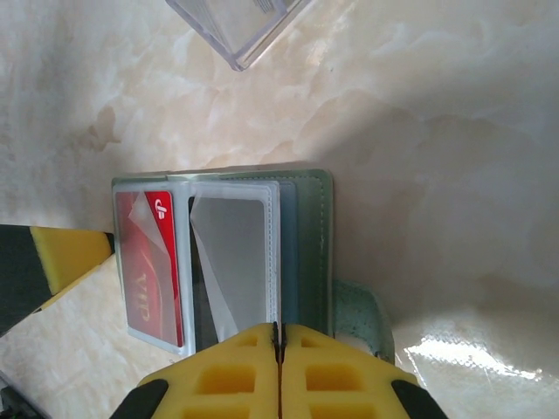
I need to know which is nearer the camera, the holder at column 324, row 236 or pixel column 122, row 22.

holder at column 324, row 236

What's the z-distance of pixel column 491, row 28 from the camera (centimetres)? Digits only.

9.3

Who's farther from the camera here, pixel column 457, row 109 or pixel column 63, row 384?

pixel column 63, row 384

